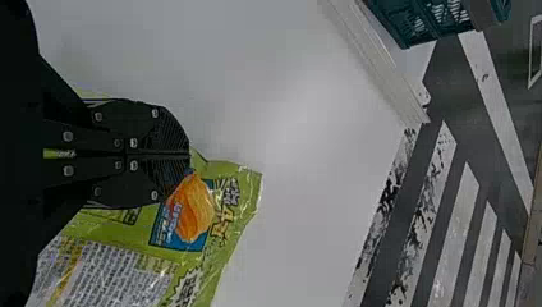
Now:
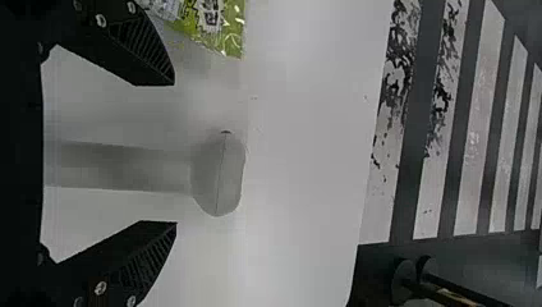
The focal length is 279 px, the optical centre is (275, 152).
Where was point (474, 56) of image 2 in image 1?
[449, 212]
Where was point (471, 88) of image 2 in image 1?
[442, 242]
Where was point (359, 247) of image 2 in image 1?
out of view
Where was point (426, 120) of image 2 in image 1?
[394, 266]
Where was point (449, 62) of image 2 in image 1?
[425, 213]
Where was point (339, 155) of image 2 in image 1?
out of view
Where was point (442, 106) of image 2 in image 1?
[413, 255]
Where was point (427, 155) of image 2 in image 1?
[389, 302]
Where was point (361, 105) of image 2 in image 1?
out of view
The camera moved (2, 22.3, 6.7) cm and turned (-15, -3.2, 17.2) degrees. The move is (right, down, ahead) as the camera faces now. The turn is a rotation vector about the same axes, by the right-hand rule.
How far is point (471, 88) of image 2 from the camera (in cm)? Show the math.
Same point in image 1: (442, 242)
Lens distortion: small
Without the rotation = (442, 242) rotated by (15, 3.2, -17.2) degrees = (468, 114)
Disparity in y = 114 − 88 = 26 px
Pixels from centre = 114 − 152 = -38 px
Depth = (focal length × move down − pixels from centre × move ahead) / disparity = (279 × 22.3 − (-38) × 6.7) / 26 = (6221.7 − (-254.6)) / 26 = 6476.3 / 26 = 249.1 cm
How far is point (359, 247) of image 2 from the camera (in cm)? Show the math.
Same point in image 1: out of view, so can't triangulate
Depth by eye ≈ 165.3 cm
